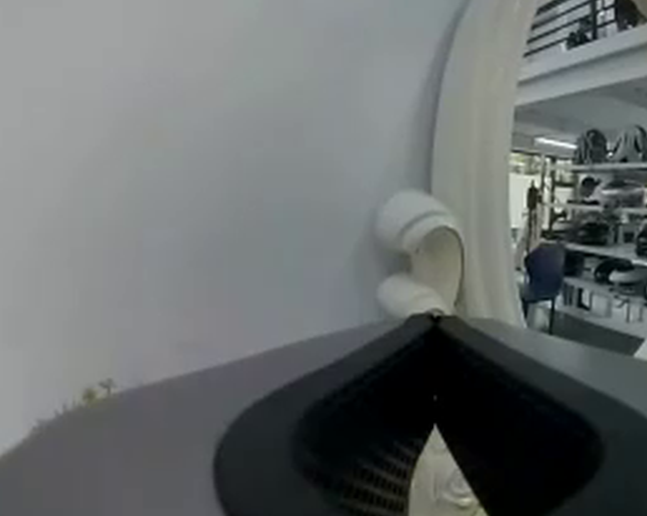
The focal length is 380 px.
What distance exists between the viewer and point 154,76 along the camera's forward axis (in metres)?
0.243

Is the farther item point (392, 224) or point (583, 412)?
point (392, 224)

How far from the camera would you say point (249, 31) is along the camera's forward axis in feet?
0.813

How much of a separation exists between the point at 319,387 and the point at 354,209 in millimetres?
222

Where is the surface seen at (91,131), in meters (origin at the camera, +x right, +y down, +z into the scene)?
(-0.162, -0.076, 0.243)

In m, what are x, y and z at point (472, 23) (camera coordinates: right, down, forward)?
(0.121, -0.196, 0.259)

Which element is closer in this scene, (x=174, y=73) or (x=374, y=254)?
(x=174, y=73)

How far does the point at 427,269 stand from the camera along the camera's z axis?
282mm

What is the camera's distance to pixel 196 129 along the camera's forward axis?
0.257m

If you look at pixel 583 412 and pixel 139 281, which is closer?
pixel 583 412

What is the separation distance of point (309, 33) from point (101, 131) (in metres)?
0.165

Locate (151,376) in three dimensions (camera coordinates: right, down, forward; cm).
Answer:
(-12.3, 8.8, 28.2)

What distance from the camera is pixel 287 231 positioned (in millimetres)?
284

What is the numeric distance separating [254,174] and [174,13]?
131 mm

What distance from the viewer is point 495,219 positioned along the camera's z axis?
0.271m

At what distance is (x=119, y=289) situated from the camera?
0.268 m

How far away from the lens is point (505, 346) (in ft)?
0.294

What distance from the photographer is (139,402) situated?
0.077m

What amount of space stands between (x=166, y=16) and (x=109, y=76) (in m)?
0.058

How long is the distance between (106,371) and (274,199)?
0.174 m

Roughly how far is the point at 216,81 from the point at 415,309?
0.713 feet
